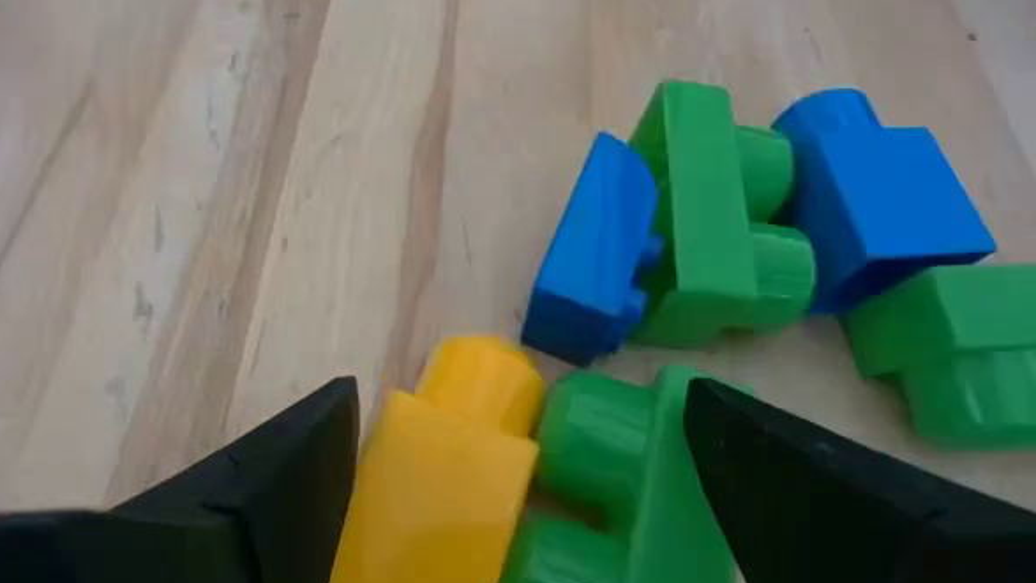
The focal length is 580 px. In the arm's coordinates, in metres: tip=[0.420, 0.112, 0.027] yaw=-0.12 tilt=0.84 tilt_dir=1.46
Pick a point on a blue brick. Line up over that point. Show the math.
Blue brick: at (593, 249)
Where the gripper would land: (529, 404)
Error right in the picture ≈ 0.014 m
Error up in the picture ≈ 0.030 m
Picture right, in the arm's axes = (cos(yaw), sin(yaw)) = (cos(-0.12), sin(-0.12)) = (0.993, -0.120)
Picture up, in the arm's axes = (-sin(yaw), cos(yaw)) = (0.120, 0.993)
Move = error right × picture right + error up × picture up = 0.014 × (0.993, -0.120) + 0.030 × (0.120, 0.993) = (0.018, 0.028) m
Goal = tip + move = (0.420, 0.112) + (0.018, 0.028) = (0.438, 0.140) m
Distance to move = √(0.018² + 0.028²) = 0.033 m
Lined up before the move (within 0.02 m)? 0.033 ≥ 0.02, so no
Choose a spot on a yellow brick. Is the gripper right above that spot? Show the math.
Yellow brick: at (438, 461)
Where the gripper would land: (529, 404)
Error right in the picture ≈ -0.017 m
Error up in the picture ≈ -0.012 m
Picture right, in the arm's axes = (cos(yaw), sin(yaw)) = (cos(-0.12), sin(-0.12)) = (0.993, -0.120)
Picture up, in the arm's axes = (-sin(yaw), cos(yaw)) = (0.120, 0.993)
Move = error right × picture right + error up × picture up = -0.017 × (0.993, -0.120) + (-0.012) × (0.120, 0.993) = (-0.018, -0.010) m
Goal = tip + move = (0.420, 0.112) + (-0.018, -0.010) = (0.402, 0.102) m
Distance to move = √((-0.018)² + (-0.010)²) = 0.021 m
Lined up (within 0.02 m)? 0.021 ≥ 0.02, so no
